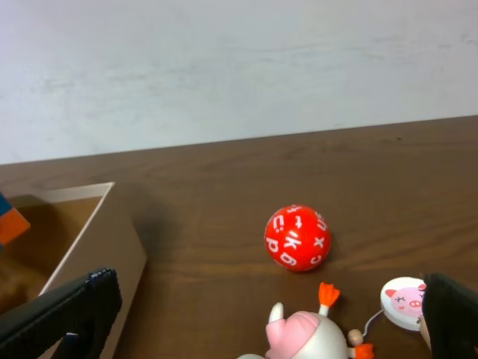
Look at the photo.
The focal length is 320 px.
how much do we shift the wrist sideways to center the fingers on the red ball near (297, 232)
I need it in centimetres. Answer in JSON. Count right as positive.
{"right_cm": 2.5}
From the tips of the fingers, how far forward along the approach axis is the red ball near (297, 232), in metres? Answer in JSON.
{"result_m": 0.167}
